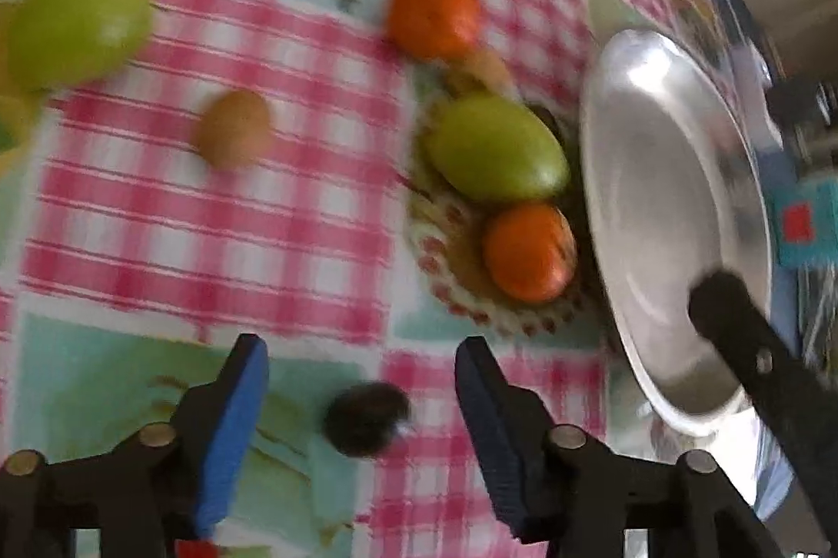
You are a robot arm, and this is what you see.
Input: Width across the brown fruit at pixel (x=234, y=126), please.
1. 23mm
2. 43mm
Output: 1
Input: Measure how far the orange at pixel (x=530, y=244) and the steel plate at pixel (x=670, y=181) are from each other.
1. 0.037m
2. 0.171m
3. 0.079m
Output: 2
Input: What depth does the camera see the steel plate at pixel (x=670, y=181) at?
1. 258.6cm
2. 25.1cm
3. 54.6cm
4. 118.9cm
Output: 2
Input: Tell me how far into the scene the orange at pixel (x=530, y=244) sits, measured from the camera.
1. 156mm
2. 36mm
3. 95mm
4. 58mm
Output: 1
